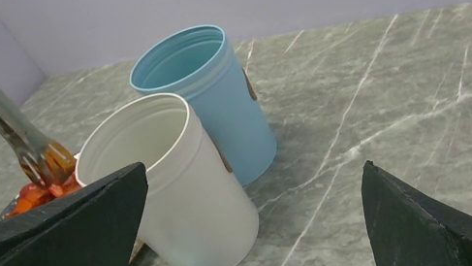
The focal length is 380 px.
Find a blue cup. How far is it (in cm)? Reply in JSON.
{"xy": [192, 57], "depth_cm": 43.5}
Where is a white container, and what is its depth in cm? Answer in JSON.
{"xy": [201, 216], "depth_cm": 32.2}
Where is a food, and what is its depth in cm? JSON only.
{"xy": [32, 196], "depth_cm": 45.3}
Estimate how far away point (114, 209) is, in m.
0.12
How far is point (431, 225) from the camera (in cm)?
8.5
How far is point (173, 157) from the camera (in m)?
0.28
